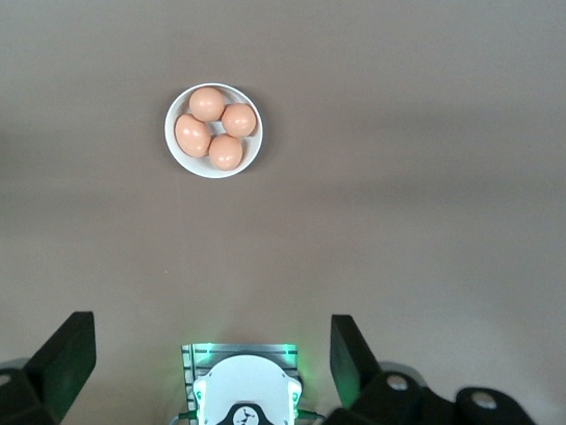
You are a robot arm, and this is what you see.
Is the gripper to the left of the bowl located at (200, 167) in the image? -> nope
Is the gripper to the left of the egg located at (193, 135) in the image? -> nope
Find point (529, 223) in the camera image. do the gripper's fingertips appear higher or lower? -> lower
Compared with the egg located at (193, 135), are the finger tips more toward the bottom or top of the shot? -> bottom
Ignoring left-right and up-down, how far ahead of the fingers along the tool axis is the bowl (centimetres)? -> roughly 35.5 centimeters
